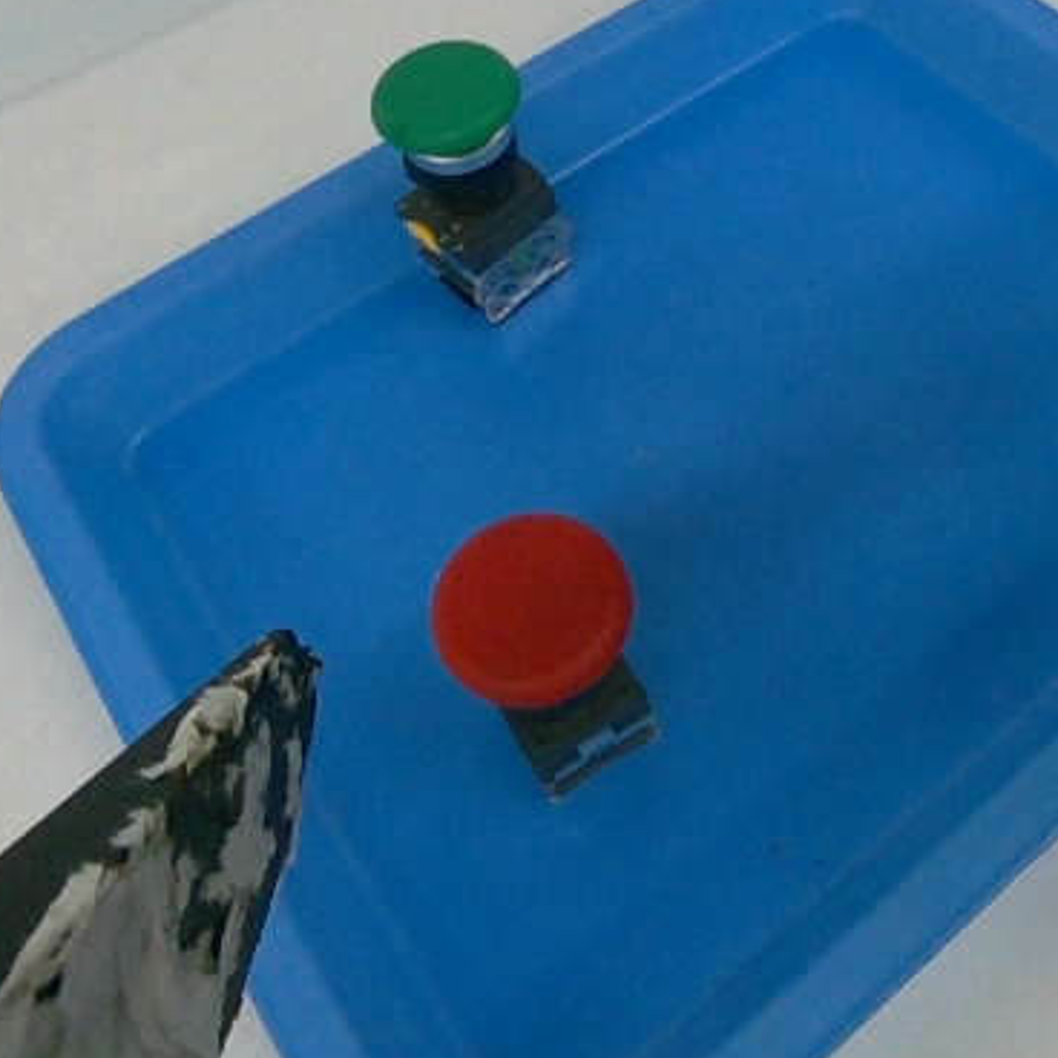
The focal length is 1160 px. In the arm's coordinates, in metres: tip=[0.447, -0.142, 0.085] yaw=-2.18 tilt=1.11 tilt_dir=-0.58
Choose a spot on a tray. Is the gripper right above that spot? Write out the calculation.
Tray: pixel (930, 340)
Spot straight below the gripper: (797, 937)
Error right in the picture ≈ 0.048 m
Error up in the picture ≈ 0.159 m
Picture right, in the arm's axes = (cos(yaw), sin(yaw)) = (cos(-2.18), sin(-2.18)) = (-0.572, -0.820)
Picture up, in the arm's axes = (-sin(yaw), cos(yaw)) = (0.820, -0.572)
Move = error right × picture right + error up × picture up = 0.048 × (-0.572, -0.820) + 0.159 × (0.820, -0.572) = (0.103, -0.130) m
Goal = tip + move = (0.447, -0.142) + (0.103, -0.130) = (0.550, -0.272) m
Length of the move = √(0.103² + (-0.130)²) = 0.166 m
Lined up (within 0.02 m)? 0.166 ≥ 0.02, so no
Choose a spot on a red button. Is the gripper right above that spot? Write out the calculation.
Red button: pixel (533, 599)
Spot straight below the gripper: (797, 937)
Error right in the picture ≈ -0.046 m
Error up in the picture ≈ 0.052 m
Picture right, in the arm's axes = (cos(yaw), sin(yaw)) = (cos(-2.18), sin(-2.18)) = (-0.572, -0.820)
Picture up, in the arm's axes = (-sin(yaw), cos(yaw)) = (0.820, -0.572)
Move = error right × picture right + error up × picture up = -0.046 × (-0.572, -0.820) + 0.052 × (0.820, -0.572) = (0.069, 0.008) m
Goal = tip + move = (0.447, -0.142) + (0.069, 0.008) = (0.516, -0.134) m
Length of the move = √(0.069² + 0.008²) = 0.069 m
Lined up (within 0.02 m)? 0.069 ≥ 0.02, so no
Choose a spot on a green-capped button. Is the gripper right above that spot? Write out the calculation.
Green-capped button: pixel (444, 102)
Spot straight below the gripper: (797, 937)
Error right in the picture ≈ -0.076 m
Error up in the picture ≈ 0.184 m
Picture right, in the arm's axes = (cos(yaw), sin(yaw)) = (cos(-2.18), sin(-2.18)) = (-0.572, -0.820)
Picture up, in the arm's axes = (-sin(yaw), cos(yaw)) = (0.820, -0.572)
Move = error right × picture right + error up × picture up = -0.076 × (-0.572, -0.820) + 0.184 × (0.820, -0.572) = (0.194, -0.043) m
Goal = tip + move = (0.447, -0.142) + (0.194, -0.043) = (0.641, -0.185) m
Length of the move = √(0.194² + (-0.043)²) = 0.199 m
Lined up (within 0.02 m)? 0.199 ≥ 0.02, so no
